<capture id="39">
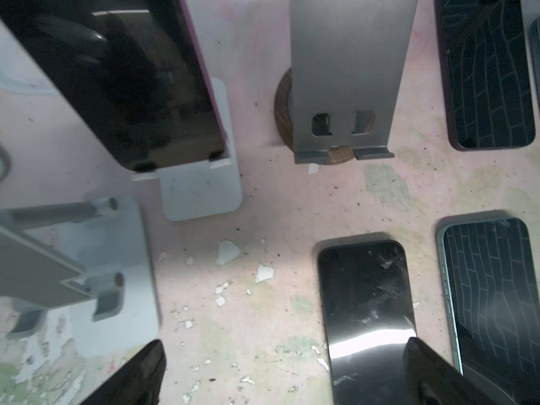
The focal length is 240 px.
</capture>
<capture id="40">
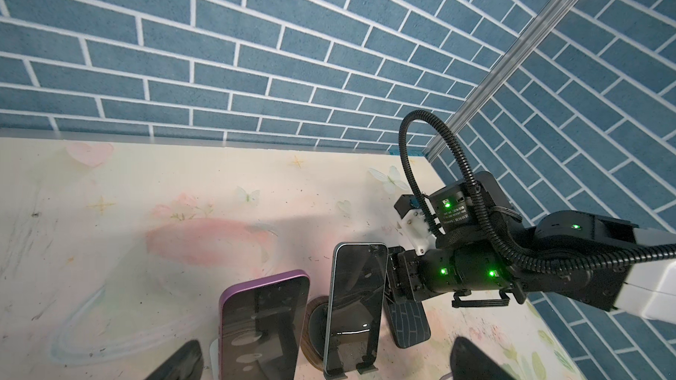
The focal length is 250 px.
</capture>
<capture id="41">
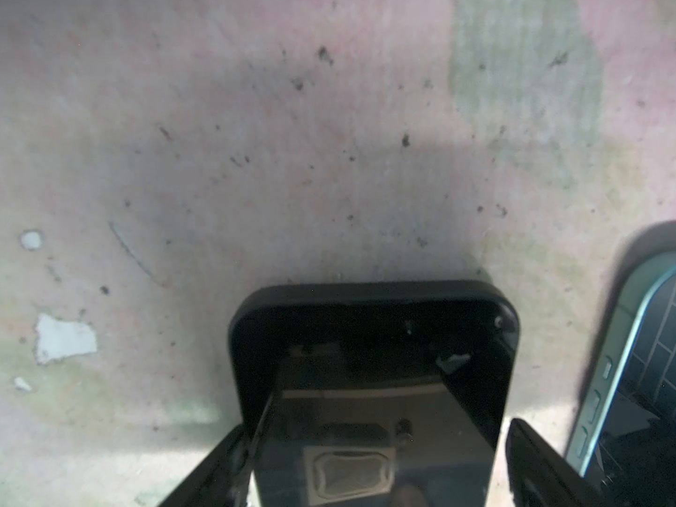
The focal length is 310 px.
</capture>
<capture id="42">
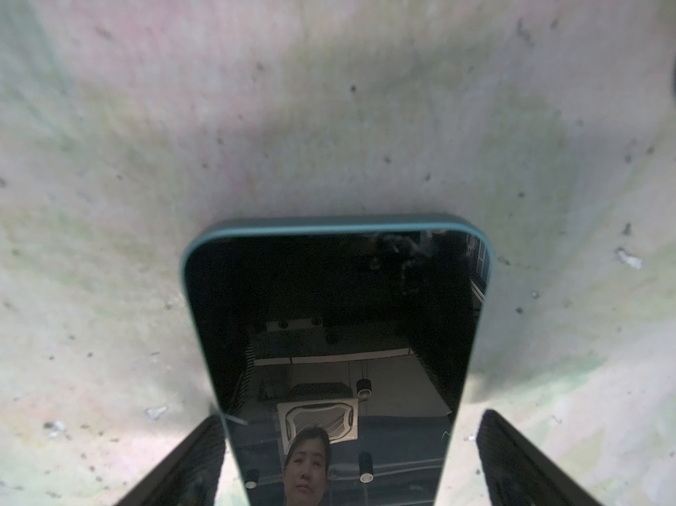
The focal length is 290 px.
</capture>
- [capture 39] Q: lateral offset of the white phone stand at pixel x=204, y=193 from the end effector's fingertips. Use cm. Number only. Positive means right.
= -6.6
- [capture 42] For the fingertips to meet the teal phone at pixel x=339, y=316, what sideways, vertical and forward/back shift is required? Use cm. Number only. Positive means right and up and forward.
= (-0.2, 4.3, -0.2)
